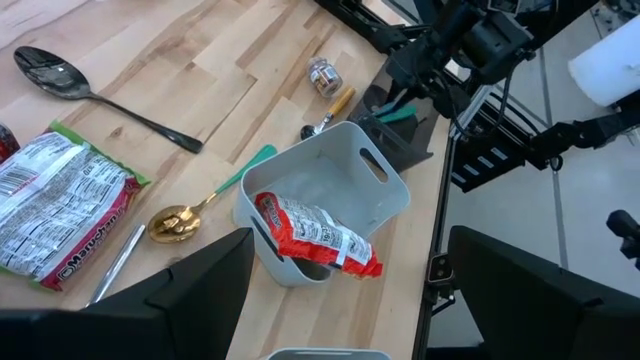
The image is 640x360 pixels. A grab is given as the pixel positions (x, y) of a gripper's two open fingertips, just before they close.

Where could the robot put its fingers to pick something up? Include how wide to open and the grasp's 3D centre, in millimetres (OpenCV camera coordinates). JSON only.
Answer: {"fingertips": [[307, 56], [333, 95]], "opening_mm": 86, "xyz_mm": [-4, -182, 551]}

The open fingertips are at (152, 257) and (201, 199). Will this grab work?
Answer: No

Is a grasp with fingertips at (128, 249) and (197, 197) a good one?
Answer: No

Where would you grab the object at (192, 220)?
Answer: [[164, 201], [180, 253]]

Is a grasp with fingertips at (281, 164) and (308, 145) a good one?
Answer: No

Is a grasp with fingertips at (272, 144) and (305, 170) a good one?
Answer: Yes

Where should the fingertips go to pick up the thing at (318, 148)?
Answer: [[281, 139], [310, 169]]

